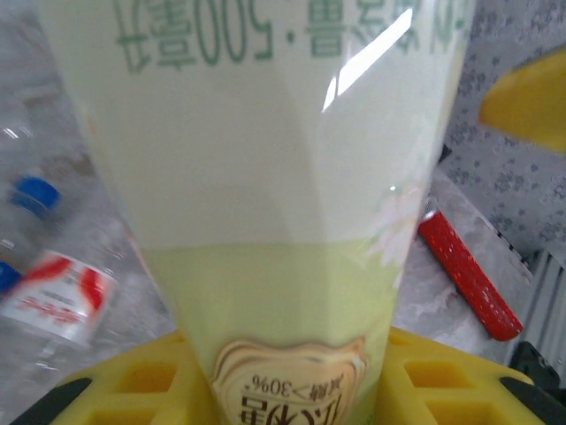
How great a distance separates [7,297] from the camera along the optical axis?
23.0 cm

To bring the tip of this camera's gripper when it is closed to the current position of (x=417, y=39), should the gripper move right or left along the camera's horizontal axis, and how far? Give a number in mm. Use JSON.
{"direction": "right", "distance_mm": 17}

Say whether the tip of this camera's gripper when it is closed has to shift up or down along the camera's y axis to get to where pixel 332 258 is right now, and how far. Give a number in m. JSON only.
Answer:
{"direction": "up", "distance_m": 0.028}

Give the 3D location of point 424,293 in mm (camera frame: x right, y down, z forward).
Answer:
(178, 105, 451)

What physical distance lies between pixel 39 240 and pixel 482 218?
0.614 m

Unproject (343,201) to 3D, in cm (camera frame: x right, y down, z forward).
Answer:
(0.8, -0.2, 5.2)

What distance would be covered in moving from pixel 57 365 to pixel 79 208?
0.135 metres

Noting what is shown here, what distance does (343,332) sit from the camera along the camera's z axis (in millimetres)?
57

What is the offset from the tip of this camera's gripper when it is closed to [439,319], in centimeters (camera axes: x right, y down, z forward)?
(19.3, 10.1, 34.9)

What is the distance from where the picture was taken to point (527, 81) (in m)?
0.178

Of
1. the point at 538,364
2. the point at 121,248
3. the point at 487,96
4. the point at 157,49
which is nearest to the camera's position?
the point at 157,49

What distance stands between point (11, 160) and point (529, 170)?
707 mm

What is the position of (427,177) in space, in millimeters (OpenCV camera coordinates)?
(25, -6, 62)

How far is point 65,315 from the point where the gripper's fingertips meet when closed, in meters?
0.203

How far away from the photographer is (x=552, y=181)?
0.559 m

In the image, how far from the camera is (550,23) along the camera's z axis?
0.468m

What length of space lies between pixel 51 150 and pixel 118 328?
0.186 meters

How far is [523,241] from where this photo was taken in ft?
2.088

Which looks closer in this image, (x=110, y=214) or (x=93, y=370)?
(x=93, y=370)

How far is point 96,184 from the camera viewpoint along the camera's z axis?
338 mm

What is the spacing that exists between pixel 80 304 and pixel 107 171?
0.225 metres

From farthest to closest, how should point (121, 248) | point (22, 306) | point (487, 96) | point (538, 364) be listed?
1. point (538, 364)
2. point (121, 248)
3. point (22, 306)
4. point (487, 96)

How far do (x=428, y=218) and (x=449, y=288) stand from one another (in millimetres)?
102

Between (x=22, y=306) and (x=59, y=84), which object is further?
(x=59, y=84)

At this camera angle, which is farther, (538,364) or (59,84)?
(538,364)

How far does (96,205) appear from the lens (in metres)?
0.329

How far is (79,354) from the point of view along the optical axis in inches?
10.75
